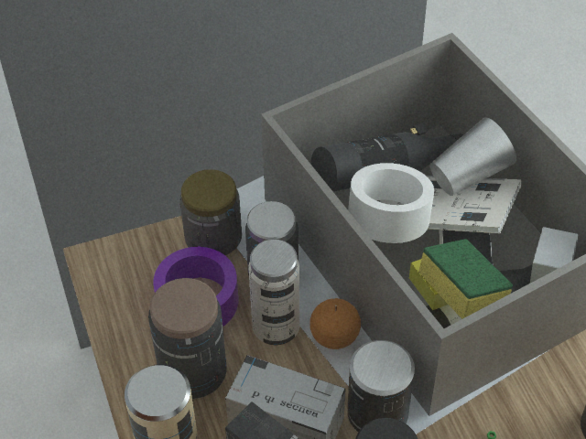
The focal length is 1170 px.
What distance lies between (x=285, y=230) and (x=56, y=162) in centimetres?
65.5

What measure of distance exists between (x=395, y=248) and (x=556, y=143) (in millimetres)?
259

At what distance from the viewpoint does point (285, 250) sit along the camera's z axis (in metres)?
1.382

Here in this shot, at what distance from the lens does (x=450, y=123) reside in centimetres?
168.1

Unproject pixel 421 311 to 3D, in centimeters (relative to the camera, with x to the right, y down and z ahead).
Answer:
(14.4, 10.3, 130.1)

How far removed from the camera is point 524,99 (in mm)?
2824

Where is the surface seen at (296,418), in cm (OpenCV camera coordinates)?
(0.4, 22.7, 133.2)

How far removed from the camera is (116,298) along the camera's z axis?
152.6 cm

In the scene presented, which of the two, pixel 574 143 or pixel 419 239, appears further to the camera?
pixel 574 143

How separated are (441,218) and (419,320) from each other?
0.664ft

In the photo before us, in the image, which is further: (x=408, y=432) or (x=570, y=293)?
(x=570, y=293)

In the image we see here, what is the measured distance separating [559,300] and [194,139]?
0.854 metres

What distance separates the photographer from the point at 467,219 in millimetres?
1459

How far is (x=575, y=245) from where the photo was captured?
1449 millimetres

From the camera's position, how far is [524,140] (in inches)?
59.87

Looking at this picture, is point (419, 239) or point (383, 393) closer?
point (383, 393)

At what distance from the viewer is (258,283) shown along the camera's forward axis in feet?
4.516
